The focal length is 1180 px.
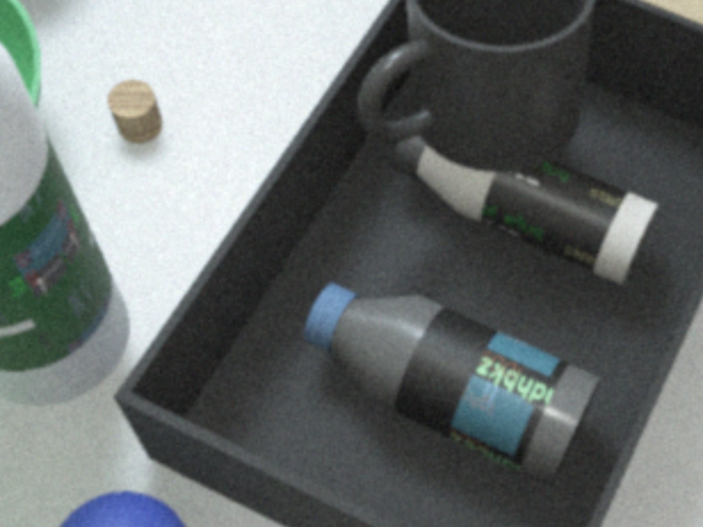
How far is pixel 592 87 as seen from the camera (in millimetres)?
647

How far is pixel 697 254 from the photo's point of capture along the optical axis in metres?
0.593

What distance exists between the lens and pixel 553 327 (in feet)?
1.893

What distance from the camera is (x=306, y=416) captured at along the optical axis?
1.838 ft

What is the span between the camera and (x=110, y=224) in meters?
0.619

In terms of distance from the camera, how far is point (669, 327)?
57.4 cm

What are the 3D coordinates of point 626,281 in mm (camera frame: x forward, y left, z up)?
(587, -140, -9)

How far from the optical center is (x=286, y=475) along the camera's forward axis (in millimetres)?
471

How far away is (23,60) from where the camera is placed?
0.628 meters

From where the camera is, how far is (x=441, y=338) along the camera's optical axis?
1.697ft
